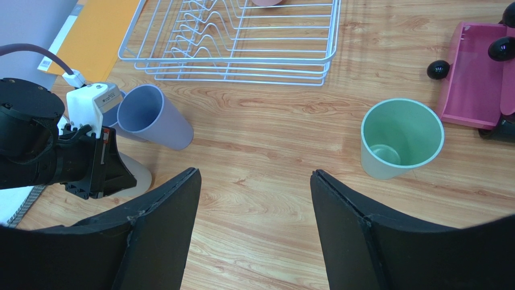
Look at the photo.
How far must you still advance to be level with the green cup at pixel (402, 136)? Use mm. About 166 millimeters
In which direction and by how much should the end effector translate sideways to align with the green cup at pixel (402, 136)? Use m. 0.216 meters to the right
